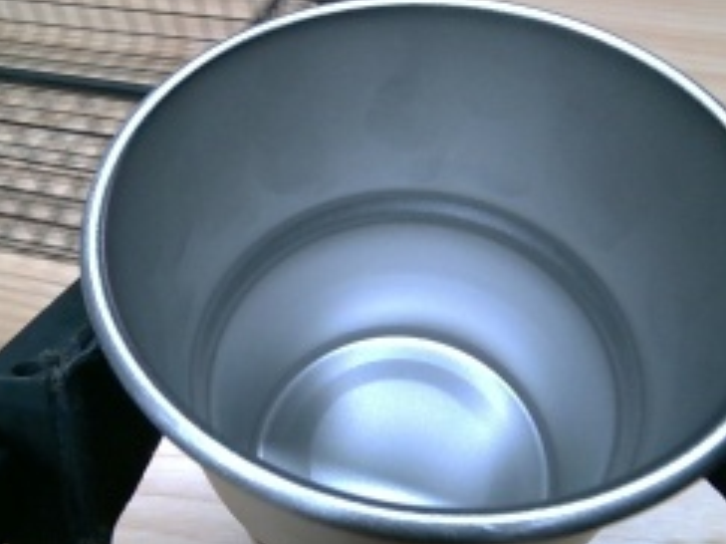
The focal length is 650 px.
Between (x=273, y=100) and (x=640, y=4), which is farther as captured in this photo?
(x=640, y=4)

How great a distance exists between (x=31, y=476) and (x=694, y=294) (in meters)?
0.082

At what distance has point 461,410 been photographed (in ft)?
0.397

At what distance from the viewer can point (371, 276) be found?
0.120 meters

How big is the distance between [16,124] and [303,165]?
7.97 inches

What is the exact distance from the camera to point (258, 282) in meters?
0.106

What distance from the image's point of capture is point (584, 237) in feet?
0.330

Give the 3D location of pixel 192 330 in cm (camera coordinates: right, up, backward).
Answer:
(-2.5, -0.8, -9.4)

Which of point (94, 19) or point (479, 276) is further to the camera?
point (94, 19)

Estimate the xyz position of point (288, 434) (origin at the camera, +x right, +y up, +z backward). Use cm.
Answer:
(-1.4, -3.0, -11.9)

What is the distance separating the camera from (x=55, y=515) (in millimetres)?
70

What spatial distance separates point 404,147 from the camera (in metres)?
0.104

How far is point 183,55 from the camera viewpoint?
1.024 ft

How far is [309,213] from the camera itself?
0.348ft

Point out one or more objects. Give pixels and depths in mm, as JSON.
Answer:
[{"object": "steel cup", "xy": [443, 315], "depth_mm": 124}]

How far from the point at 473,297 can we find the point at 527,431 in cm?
2.6

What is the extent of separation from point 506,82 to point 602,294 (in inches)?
1.40

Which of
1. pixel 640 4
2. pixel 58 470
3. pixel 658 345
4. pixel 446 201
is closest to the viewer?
pixel 58 470
